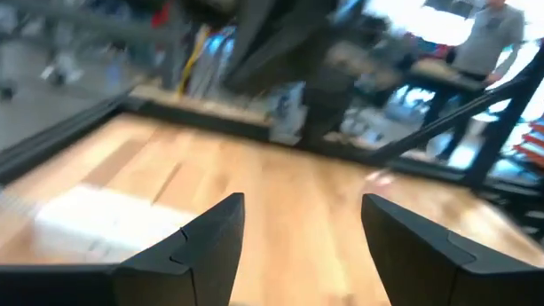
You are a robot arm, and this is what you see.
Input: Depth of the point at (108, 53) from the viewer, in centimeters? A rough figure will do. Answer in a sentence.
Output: From where the picture was taken, the point at (108, 53) is about 236 cm away.
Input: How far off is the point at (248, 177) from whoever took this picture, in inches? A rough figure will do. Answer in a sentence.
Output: The point at (248, 177) has a depth from the camera of 17 in.
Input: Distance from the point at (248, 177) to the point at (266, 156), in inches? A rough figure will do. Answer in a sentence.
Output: A string stretched from the point at (266, 156) to the point at (248, 177) would measure 4 in.
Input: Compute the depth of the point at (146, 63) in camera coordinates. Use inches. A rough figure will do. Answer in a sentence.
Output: The point at (146, 63) lies at roughly 82 in from the camera.
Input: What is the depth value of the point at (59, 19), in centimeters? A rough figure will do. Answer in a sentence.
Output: In camera coordinates, the point at (59, 19) has a depth of 208 cm.
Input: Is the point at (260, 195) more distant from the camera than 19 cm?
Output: yes
